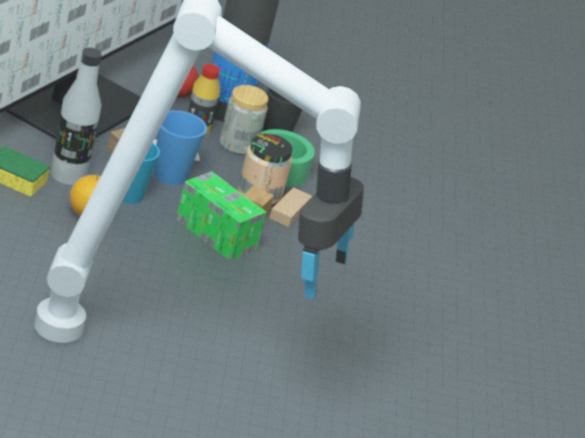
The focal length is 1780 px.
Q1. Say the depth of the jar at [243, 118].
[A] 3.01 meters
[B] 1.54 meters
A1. A

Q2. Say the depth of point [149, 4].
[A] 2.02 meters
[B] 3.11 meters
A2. B

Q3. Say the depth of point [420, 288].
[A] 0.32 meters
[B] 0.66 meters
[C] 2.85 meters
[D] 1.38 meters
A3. C

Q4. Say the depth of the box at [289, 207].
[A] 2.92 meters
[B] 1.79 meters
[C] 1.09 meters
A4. A

